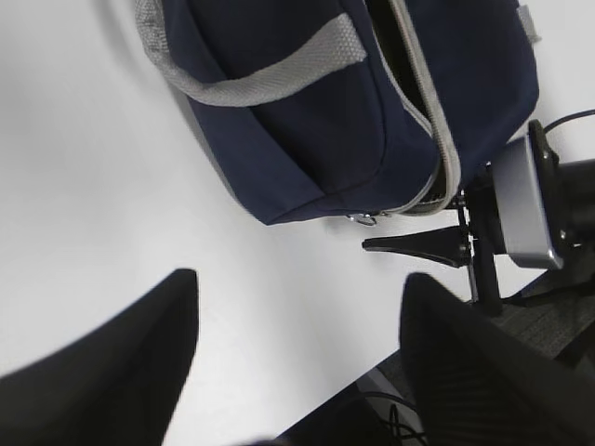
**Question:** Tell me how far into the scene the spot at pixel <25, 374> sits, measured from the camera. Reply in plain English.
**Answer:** Somewhere near 6.8 centimeters.

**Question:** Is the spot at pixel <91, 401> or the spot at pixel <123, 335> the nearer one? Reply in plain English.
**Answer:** Pretty sure it's the spot at pixel <91, 401>.

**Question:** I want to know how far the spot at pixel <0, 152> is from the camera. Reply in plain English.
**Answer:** Somewhere near 34.3 centimeters.

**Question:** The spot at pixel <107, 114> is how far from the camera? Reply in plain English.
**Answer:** The depth is 36.6 centimeters.

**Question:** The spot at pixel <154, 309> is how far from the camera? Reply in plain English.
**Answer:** Approximately 9.2 centimeters.

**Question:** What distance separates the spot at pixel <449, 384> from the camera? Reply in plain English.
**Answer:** It's about 9.1 centimeters away.

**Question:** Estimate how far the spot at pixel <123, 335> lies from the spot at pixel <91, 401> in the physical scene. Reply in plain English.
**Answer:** I'd say 2.2 centimeters.

